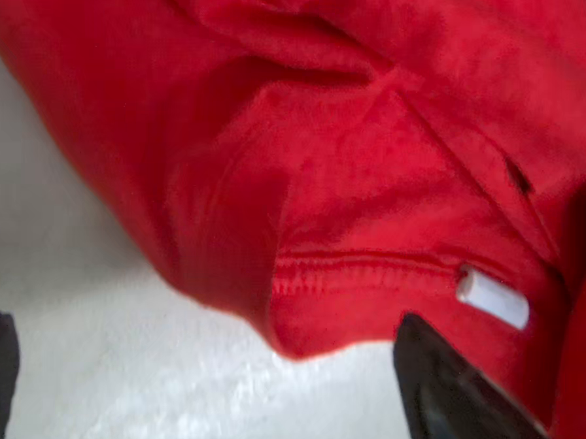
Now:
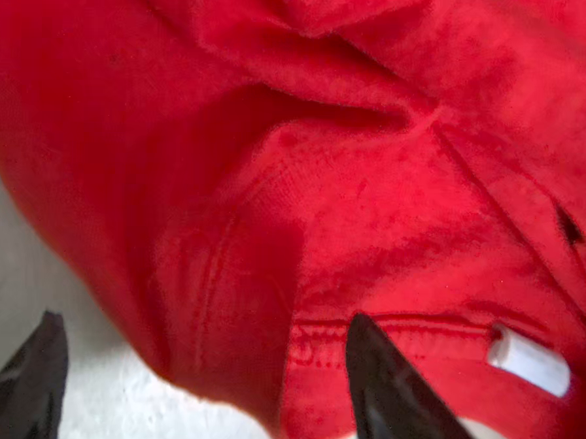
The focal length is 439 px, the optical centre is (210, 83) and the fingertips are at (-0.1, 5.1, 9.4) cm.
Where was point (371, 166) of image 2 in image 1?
[345, 123]
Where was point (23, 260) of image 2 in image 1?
[66, 206]
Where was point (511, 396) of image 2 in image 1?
[478, 328]
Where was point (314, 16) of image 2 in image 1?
out of view
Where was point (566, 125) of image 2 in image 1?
[487, 73]
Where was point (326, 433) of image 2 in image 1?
[314, 348]
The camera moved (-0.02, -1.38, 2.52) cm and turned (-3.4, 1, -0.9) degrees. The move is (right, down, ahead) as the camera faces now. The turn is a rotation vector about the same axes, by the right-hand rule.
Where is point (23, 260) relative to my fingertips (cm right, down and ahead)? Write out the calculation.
In image 1: (66, 206)
Lens distortion: small
Without the rotation = (66, 206) rotated by (3.4, -1, 0.9) degrees = (58, 177)
Disparity in y = 177 - 260 = -83 px
Pixels from centre = 177 - 83 = 94 px
Depth = (focal length * move down - pixels from centre * move ahead) / disparity = (439 * (-1.38) - 94 * 2.52) / (-83) = (-605.82 - 236.88) / (-83) = -842.7 / (-83) = 10.2 cm
Right of the camera ~ -4.3 cm
Down from the camera ~ 3.9 cm
From the fingertips = (right, down, depth) - fingertips = (-4.3, 3.9, 10.2) - (-0.1, 5.1, 9.4) = (-4.2, -1.2, 0.8) cm
Between the fingers? maybe
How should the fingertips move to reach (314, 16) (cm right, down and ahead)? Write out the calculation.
In image 1: out of view, so can't triangulate
Estimated depth ~ 9.3 cm
Right of the camera = (x - centre x) * depth / focal length = (314 - 210) * 9.3 / 439 = 2.2 cm
Down from the camera = (y - centre y) * depth / focal length = (16 - 83) * 9.3 / 439 = -1.4 cm
From the fingertips = (right, down, depth) - fingertips = (2.2, -1.4, 9.3) - (-0.1, 5.1, 9.4) = (2.3, -6.5, -0.1) cm
Between the fingers? no
